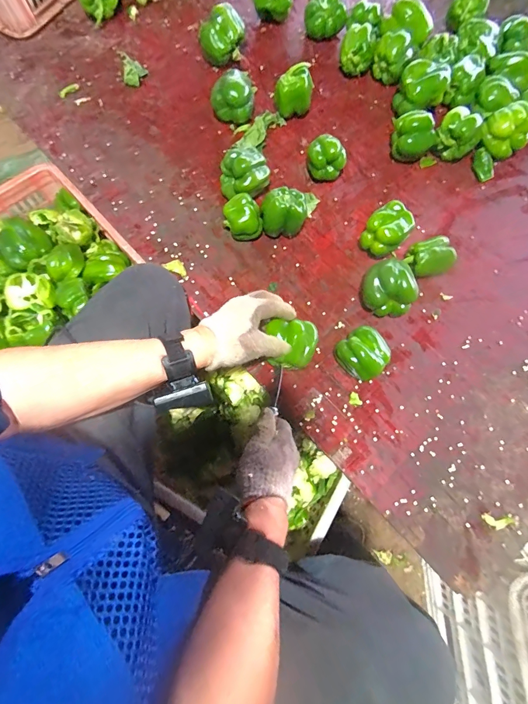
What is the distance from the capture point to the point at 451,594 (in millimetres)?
684

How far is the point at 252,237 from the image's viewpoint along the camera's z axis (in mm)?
584

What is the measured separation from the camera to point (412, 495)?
47.7 cm

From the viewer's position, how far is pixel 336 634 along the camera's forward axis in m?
0.35

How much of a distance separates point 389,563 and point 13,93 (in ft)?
3.98

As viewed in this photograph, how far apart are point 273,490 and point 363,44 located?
0.79 metres

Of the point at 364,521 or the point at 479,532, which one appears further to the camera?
the point at 364,521

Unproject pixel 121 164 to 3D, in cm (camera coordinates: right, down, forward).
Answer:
(-26.3, -34.5, 64.4)

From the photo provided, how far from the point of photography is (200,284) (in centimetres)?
58.0

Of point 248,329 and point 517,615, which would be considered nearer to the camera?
point 248,329

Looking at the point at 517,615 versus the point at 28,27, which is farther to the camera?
the point at 28,27

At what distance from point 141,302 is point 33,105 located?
1.807ft

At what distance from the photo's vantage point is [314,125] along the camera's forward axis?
66.3 cm

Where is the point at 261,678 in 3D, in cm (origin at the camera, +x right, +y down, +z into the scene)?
(-0.2, 29.5, 31.5)

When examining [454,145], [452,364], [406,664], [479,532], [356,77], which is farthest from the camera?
[356,77]

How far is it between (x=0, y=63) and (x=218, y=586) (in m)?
1.02

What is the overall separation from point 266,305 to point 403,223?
0.26m

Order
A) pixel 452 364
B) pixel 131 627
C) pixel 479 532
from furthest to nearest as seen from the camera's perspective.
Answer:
pixel 452 364
pixel 479 532
pixel 131 627

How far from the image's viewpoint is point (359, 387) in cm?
52.4

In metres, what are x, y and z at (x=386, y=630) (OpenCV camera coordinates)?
(0.122, 0.278, 0.348)

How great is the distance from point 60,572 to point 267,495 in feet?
0.72

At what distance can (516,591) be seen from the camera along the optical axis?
50.9 centimetres

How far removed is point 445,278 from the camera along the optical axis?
1.893 feet
